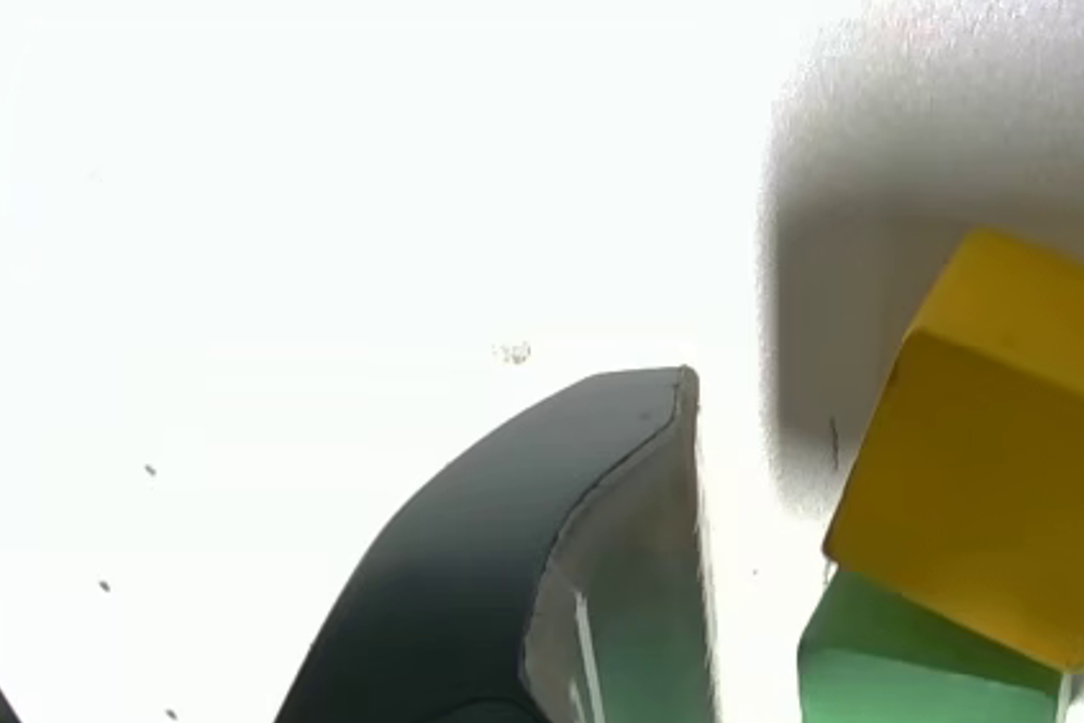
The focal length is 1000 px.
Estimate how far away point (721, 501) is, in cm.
20.2
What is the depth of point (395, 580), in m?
0.086
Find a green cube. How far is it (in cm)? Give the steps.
Position in the image: (911, 693)
Opposite edges: (799, 664), (1061, 713)
Apparent size = sqrt((1061 - 799)**2 + (713 - 664)**2) = 267 px
Actual size ~ 4.0 cm
Distance = focal length * actual size / apparent size = 1000 * 4.0 / 267 = 15.0 cm
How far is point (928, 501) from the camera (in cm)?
13.6
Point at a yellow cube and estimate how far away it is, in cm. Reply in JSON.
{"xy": [1046, 432], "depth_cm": 12.4}
